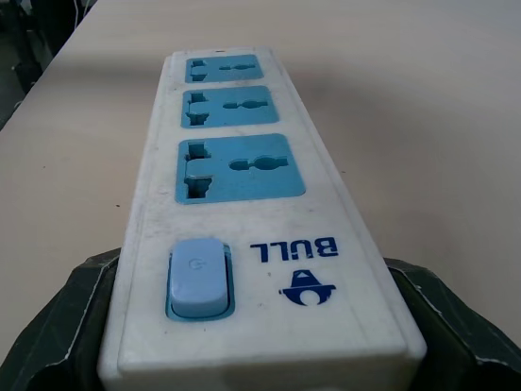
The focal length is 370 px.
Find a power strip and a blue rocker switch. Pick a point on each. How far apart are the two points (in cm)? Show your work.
Power strip: at (258, 301), depth ≈ 6.6 cm
Blue rocker switch: at (198, 292), depth ≈ 6.4 cm
Offset across the image ≈ 1.1 cm
Depth offset = 6.6 − 6.4 = 0.2 cm
Distance = √(offset across the image² + depth offset²) = √(1.1² + 0.2²) = 1.1 cm
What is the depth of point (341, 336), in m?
0.06
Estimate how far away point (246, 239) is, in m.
0.08
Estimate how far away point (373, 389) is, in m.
0.06
